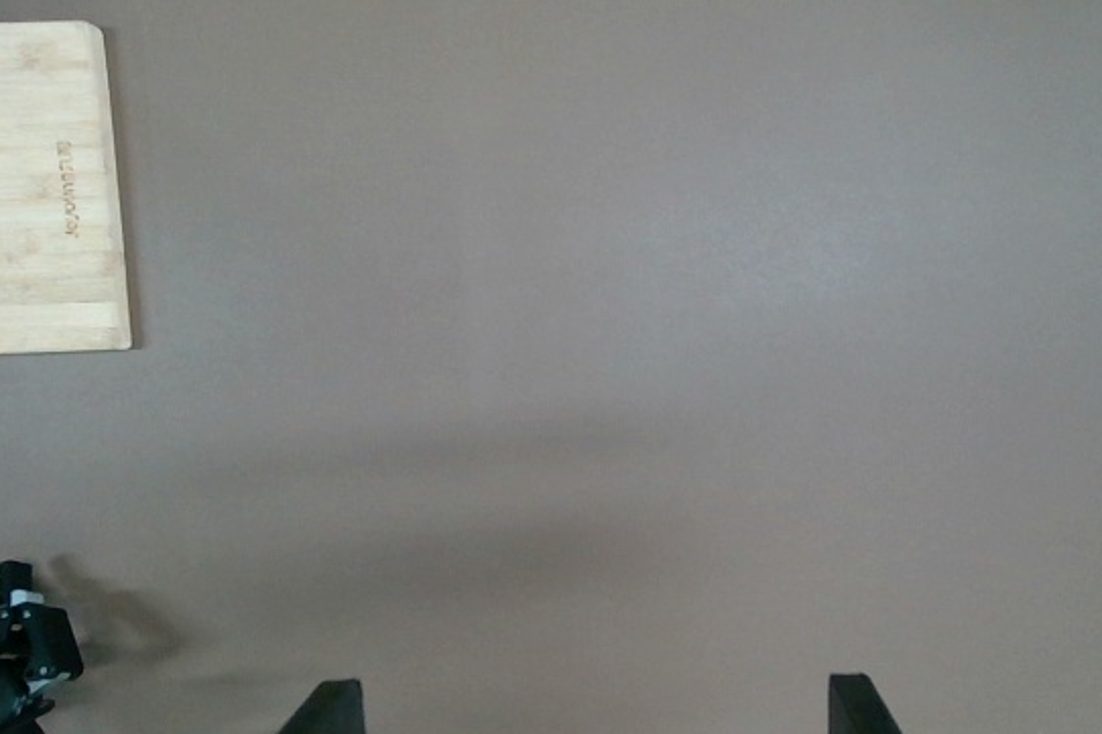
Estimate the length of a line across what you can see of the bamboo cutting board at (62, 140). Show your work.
True span ≈ 24.2 cm
Edges: (62, 23), (62, 350)
Span in the image = 350 - 23 = 327 px
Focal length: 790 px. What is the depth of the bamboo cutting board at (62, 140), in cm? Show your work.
Depth = focal length × true span / span in the image = 790 × 24.2 / 327 = 58.5 cm
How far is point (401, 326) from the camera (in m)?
0.604
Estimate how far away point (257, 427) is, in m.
0.613
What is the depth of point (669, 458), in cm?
61.2
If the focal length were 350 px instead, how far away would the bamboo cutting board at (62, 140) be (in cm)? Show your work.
Depth = focal length × true span / span in the image = 350 × 24.2 / 327 = 25.9 cm
